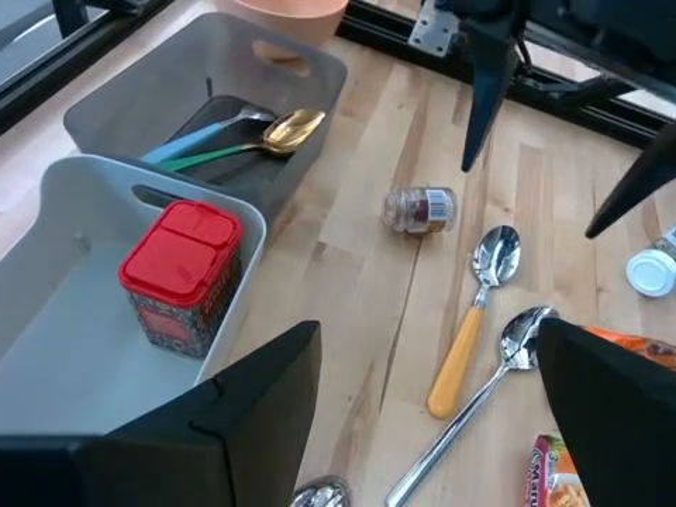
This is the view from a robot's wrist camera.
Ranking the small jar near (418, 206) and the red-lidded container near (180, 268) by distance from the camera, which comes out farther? the small jar
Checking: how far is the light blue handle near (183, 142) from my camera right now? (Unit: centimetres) 39.5 centimetres
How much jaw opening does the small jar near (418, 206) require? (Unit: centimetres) 3.9 centimetres
